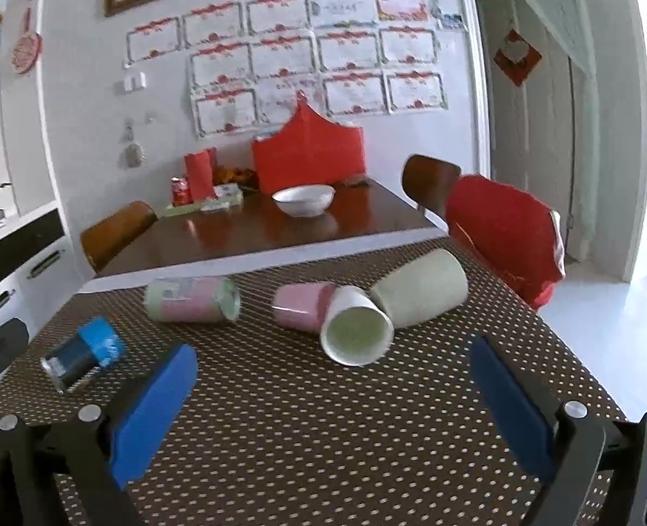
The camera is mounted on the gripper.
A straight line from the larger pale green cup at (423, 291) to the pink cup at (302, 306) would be 14.7 cm long.
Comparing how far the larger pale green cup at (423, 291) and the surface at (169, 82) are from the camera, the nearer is the larger pale green cup at (423, 291).
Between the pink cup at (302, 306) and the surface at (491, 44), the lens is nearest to the pink cup at (302, 306).
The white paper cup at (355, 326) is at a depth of 36.8 cm.
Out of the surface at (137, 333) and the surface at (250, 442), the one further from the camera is the surface at (137, 333).
